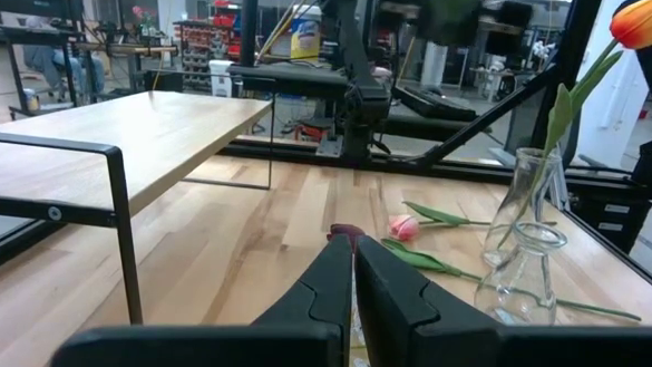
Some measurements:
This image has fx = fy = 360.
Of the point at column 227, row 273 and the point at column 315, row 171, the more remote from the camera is the point at column 315, row 171.
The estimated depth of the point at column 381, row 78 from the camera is 755 mm.
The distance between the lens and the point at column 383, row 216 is 554 mm.
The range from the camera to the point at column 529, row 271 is 329 mm.
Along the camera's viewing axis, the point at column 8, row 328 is 297 mm out.
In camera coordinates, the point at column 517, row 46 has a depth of 444 mm.
